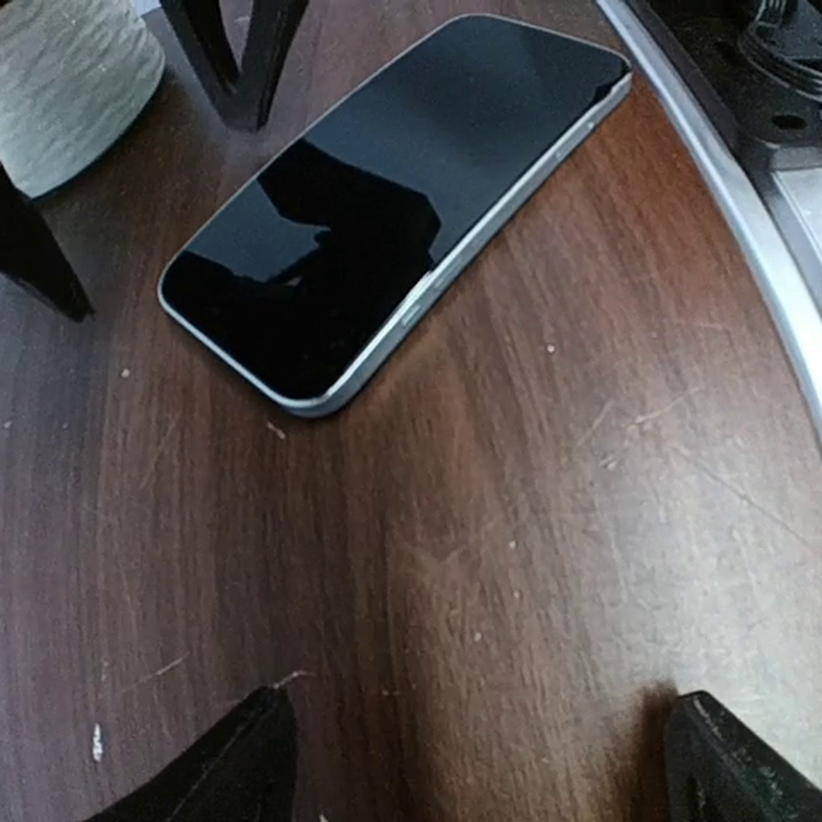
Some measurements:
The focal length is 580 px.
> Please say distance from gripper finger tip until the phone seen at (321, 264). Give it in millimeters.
Approx. 109 mm
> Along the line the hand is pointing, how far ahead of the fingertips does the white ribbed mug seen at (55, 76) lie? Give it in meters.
Approx. 0.124 m
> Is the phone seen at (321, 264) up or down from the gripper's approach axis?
Up
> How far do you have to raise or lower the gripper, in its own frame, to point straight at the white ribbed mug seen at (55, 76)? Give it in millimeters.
146 mm up
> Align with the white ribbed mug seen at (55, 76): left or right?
Left
